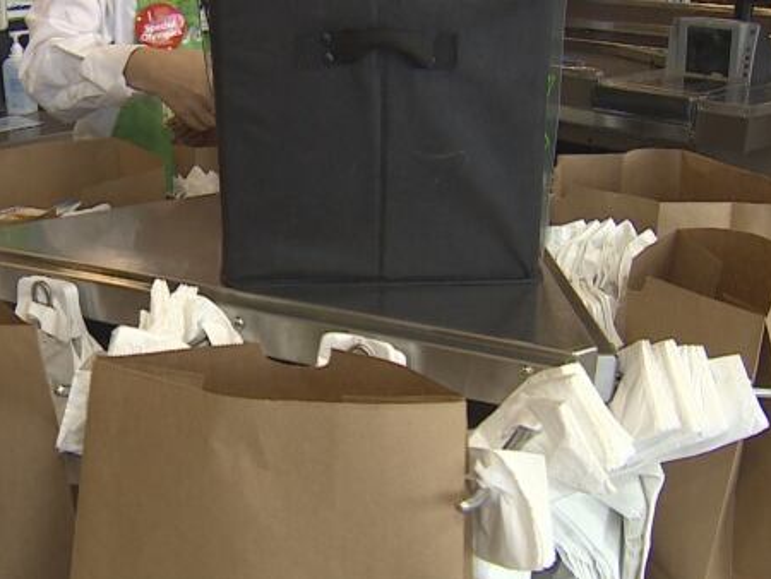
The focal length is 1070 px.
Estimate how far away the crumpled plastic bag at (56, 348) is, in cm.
110.4
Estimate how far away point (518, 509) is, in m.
0.734
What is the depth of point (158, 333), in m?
0.995
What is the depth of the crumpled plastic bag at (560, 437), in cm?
78.7
